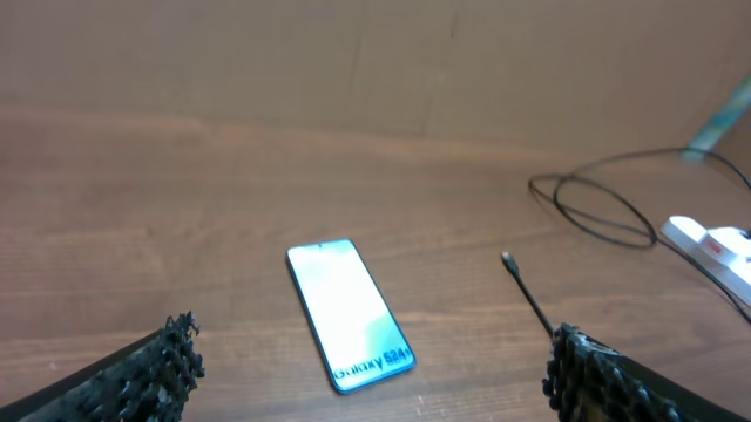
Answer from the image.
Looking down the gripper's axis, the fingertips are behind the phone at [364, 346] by 171mm.
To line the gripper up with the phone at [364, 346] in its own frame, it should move 10mm left and 175mm down.
